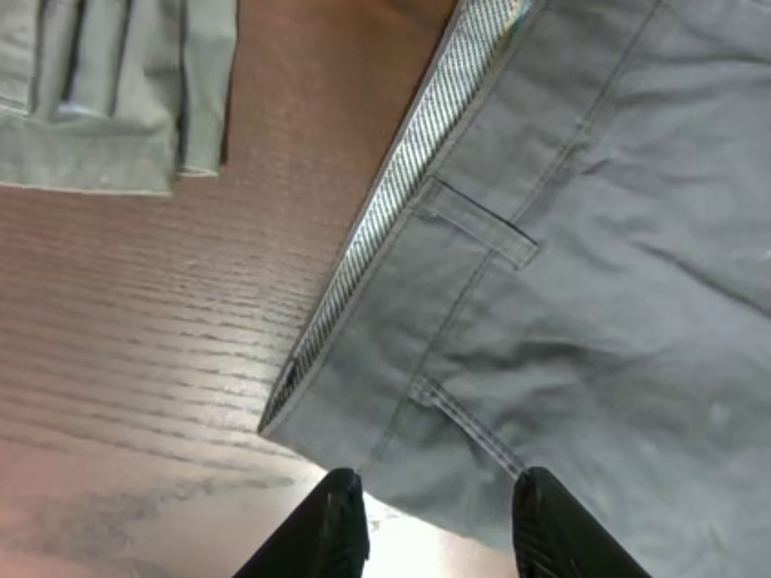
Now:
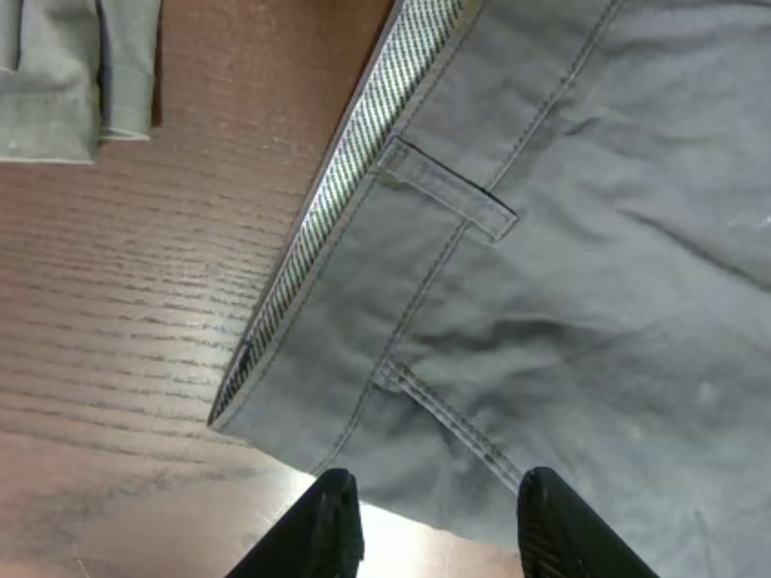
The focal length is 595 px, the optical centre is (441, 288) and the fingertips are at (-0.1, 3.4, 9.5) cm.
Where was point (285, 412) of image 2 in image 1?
[328, 421]
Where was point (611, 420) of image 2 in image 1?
[627, 436]
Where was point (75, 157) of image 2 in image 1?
[157, 189]
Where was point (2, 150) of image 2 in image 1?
[95, 184]
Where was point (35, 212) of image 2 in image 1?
[115, 238]
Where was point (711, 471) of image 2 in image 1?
[723, 489]
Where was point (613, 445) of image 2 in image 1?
[628, 460]
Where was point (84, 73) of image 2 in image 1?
[169, 120]
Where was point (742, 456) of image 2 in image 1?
[752, 476]
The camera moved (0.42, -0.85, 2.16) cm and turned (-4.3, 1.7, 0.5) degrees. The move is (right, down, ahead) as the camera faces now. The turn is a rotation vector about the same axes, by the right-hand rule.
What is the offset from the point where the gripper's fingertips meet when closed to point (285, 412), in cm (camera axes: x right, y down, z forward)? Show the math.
Same point in image 1: (328, 421)
Lens distortion: small
With the camera's turn undone = (328, 421) rotated by (4.3, -1.7, -0.5) degrees = (312, 376)
Disparity in y = 376 - 412 = -36 px
Pixels from centre = 376 - 288 = 88 px
Depth = (focal length * move down - pixels from centre * move ahead) / disparity = (595 * (-0.85) - 88 * 2.16) / (-36) = (-505.75 - 190.08) / (-36) = -695.83 / (-36) = 19.3 cm
Right of the camera = (x - centre x) * depth / focal length = (285 - 441) * 19.3 / 595 = -5.1 cm
Down from the camera = (y - centre y) * depth / focal length = (412 - 288) * 19.3 / 595 = 4.0 cm
Offset = (right, down, depth) - fingertips = (-5.1, 4.0, 19.3) - (-0.1, 3.4, 9.5) = (-5.0, 0.6, 9.8) cm
Would closing now pinch that exact spot? no
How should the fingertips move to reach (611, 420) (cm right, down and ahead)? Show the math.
Same point in image 1: (627, 436)
Lens distortion: small
With the camera's turn undone = (627, 436) rotated by (4.3, -1.7, -0.5) degrees = (606, 387)
Disparity in y = 387 - 420 = -33 px
Pixels from centre = 387 - 288 = 99 px
Depth = (focal length * move down - pixels from centre * move ahead) / disparity = (595 * (-0.85) - 99 * 2.16) / (-33) = (-505.75 - 213.84) / (-33) = -719.59 / (-33) = 21.8 cm
Right of the camera = (x - centre x) * depth / focal length = (611 - 441) * 21.8 / 595 = 6.2 cm
Down from the camera = (y - centre y) * depth / focal length = (420 - 288) * 21.8 / 595 = 4.8 cm
Offset = (right, down, depth) - fingertips = (6.2, 4.8, 21.8) - (-0.1, 3.4, 9.5) = (6.3, 1.4, 12.3) cm
Would closing now pinch that exact spot? no
